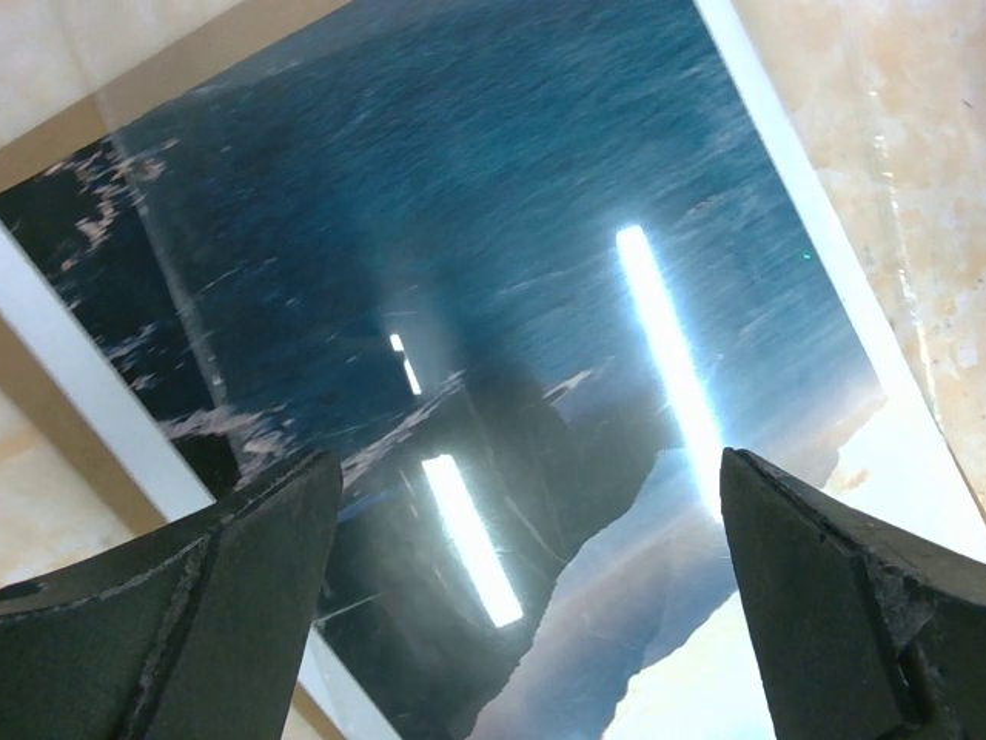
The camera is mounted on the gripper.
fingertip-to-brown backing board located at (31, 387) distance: 0.19 m
